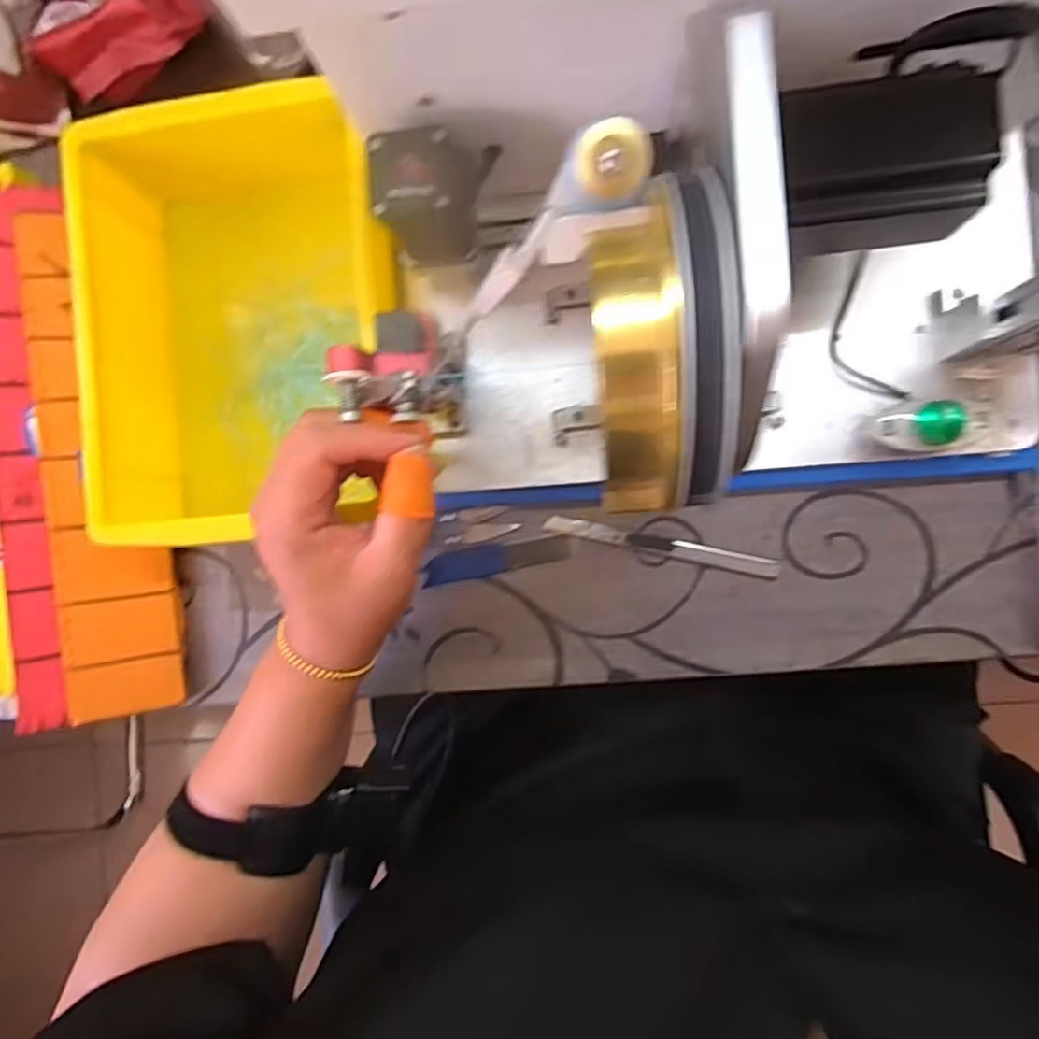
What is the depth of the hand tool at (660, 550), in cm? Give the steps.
Edges: (545, 522), (779, 571)
Real size across the line of sight ≈ 14.6 cm
Size in the image = sqrt((779 - 545)^2 + (571 - 522)^2) = 239 px
Focal length ≈ 630 px
Distance from the camera = focal length * real size / size in the image = 630 * 14.6 / 239 = 38.5 cm
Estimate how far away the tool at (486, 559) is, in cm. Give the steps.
Edges: (422, 571), (569, 546)
Real size across the line of sight ≈ 9.6 cm
Size in the image = sqrt((569 - 422)^2 + (571 - 546)^2) = 149 px
Distance from the camera = focal length * real size / size in the image = 630 * 9.6 / 149 = 40.6 cm
